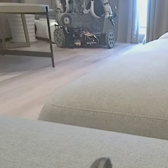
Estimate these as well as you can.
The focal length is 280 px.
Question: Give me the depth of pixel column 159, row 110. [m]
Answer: 0.54 metres.

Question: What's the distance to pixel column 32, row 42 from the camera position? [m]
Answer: 3.67 metres.

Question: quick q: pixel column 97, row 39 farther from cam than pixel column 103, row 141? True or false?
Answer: True.

